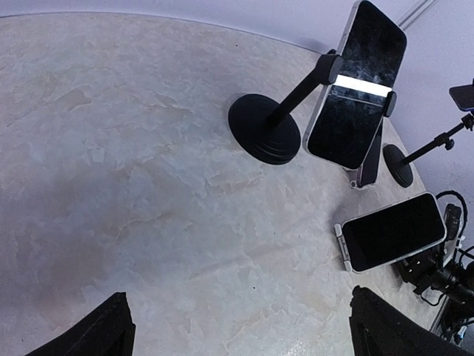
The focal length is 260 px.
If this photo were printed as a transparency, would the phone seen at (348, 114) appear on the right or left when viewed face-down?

left

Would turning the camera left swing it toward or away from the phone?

away from

